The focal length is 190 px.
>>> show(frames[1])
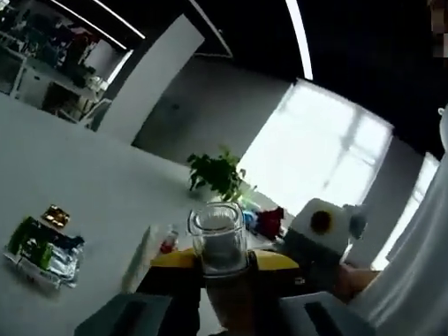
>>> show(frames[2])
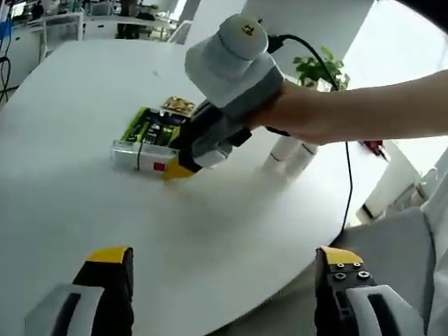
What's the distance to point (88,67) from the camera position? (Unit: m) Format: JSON {"answer_m": 0.40}
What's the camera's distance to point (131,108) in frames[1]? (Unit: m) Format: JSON {"answer_m": 2.60}
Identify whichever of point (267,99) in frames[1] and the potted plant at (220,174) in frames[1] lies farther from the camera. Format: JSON {"answer": "point (267,99) in frames[1]"}
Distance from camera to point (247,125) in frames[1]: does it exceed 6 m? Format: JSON {"answer": false}
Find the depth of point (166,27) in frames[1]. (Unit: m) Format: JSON {"answer_m": 2.22}
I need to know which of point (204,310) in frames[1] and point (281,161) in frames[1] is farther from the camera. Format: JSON {"answer": "point (281,161) in frames[1]"}
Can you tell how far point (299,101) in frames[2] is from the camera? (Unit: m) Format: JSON {"answer_m": 0.15}
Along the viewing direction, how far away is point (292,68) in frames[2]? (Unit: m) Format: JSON {"answer_m": 2.48}
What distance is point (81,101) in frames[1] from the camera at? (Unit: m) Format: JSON {"answer_m": 2.83}
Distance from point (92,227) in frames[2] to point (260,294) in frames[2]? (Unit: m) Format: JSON {"answer_m": 0.20}
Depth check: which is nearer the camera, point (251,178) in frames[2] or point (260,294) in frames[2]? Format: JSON {"answer": "point (260,294) in frames[2]"}
